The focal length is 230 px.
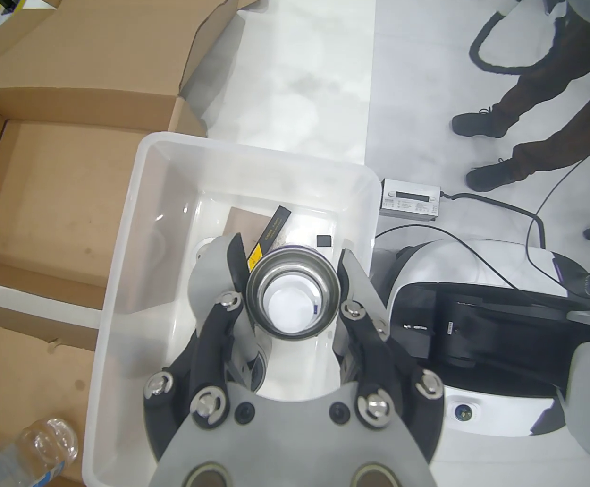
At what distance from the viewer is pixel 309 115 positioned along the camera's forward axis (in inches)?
11.41

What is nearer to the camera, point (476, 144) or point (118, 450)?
point (118, 450)

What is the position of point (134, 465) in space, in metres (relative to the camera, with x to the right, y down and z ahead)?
(-0.157, 0.215, 0.188)

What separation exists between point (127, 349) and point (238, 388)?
18.2 centimetres

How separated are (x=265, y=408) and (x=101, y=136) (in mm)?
376

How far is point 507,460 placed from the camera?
843 mm

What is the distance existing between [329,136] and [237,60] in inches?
6.37

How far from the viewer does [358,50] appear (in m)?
0.30

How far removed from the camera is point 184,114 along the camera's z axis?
228 mm

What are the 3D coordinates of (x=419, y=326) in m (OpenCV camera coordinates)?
(0.402, 0.266, 0.713)

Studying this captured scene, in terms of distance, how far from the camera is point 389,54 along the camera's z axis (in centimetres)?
110.7

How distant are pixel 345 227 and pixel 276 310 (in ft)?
0.62

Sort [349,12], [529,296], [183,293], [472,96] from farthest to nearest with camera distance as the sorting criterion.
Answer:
[472,96], [529,296], [349,12], [183,293]

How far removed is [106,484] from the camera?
0.480 feet

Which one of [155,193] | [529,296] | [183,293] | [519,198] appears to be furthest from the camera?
[519,198]

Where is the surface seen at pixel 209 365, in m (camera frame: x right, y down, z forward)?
(-0.027, 0.039, 0.069)

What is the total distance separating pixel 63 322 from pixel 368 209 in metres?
0.37

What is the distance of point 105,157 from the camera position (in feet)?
0.91

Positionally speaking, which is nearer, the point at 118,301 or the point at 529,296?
the point at 118,301

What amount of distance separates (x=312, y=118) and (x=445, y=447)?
1319mm

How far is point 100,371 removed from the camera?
157 millimetres

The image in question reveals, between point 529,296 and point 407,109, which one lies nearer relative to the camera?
point 529,296

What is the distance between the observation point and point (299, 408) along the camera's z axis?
0.191ft
